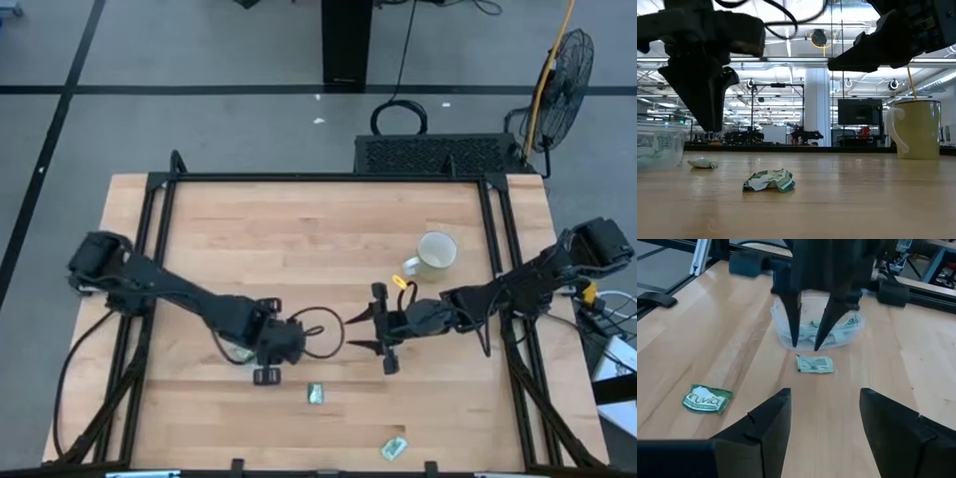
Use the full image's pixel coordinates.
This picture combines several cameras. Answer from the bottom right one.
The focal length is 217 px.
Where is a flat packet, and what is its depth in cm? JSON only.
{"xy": [815, 364], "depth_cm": 31.4}
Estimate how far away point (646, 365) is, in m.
0.263
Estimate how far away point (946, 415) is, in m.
0.288
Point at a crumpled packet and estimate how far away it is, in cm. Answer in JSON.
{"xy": [708, 399], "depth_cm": 23.7}
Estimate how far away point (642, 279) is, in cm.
201.3
